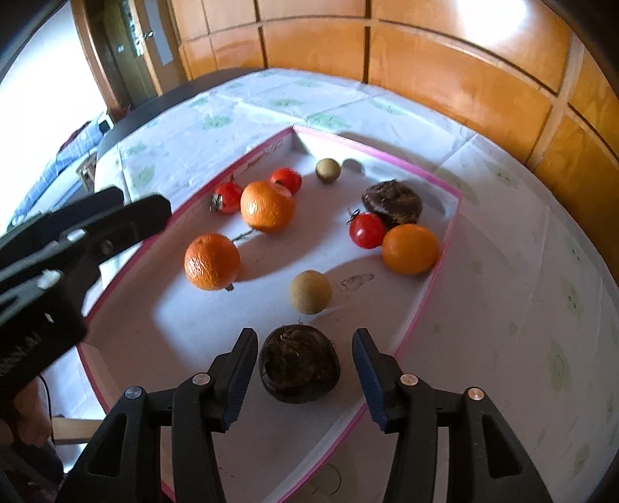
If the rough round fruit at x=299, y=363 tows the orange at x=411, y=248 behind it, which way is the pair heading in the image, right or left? left
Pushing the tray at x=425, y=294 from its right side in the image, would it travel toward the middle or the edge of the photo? the middle
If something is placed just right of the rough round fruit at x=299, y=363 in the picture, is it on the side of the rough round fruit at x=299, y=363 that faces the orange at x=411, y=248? yes
